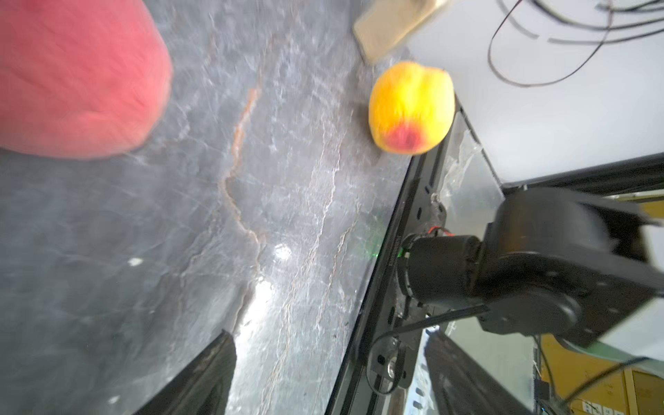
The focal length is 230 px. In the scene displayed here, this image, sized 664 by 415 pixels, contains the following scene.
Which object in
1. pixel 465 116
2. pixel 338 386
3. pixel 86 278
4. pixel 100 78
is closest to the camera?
pixel 100 78

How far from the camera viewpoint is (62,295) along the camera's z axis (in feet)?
0.33

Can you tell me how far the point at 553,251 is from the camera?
13.1 centimetres

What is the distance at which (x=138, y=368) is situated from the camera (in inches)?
4.41

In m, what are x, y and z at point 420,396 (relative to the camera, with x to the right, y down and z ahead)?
(0.093, 0.179, 0.237)

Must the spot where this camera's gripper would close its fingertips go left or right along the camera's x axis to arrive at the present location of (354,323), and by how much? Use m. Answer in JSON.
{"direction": "right", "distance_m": 0.021}

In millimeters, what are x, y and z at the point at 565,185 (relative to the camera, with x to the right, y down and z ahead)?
(430, -41, 422)

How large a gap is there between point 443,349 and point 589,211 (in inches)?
5.61

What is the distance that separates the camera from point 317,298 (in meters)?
0.18

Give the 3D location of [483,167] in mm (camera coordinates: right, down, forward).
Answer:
(288, -74, 433)

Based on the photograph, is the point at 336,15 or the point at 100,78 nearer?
the point at 100,78

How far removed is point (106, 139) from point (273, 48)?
0.464ft

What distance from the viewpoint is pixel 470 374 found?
0.07 metres

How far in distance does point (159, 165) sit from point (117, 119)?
5.1 cm

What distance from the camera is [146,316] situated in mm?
116

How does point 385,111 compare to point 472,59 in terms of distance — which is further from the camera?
point 472,59

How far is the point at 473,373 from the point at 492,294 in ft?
0.37

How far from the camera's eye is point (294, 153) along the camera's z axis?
0.601ft

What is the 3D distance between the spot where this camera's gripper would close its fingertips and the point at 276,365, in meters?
0.08

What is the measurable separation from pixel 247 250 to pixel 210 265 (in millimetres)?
23

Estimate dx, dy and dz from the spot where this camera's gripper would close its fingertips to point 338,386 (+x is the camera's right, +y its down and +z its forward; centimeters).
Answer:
(0.6, 7.9, 8.7)

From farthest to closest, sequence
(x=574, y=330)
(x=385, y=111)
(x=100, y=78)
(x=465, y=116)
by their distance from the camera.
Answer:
1. (x=465, y=116)
2. (x=385, y=111)
3. (x=574, y=330)
4. (x=100, y=78)

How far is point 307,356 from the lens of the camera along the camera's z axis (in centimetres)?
16.9

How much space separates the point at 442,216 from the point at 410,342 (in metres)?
0.15

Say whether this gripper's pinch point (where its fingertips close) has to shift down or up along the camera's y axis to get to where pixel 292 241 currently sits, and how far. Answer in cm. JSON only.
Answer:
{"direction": "up", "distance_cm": 2.8}

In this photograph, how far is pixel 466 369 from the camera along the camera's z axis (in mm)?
70

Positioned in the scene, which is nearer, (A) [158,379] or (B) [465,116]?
(A) [158,379]
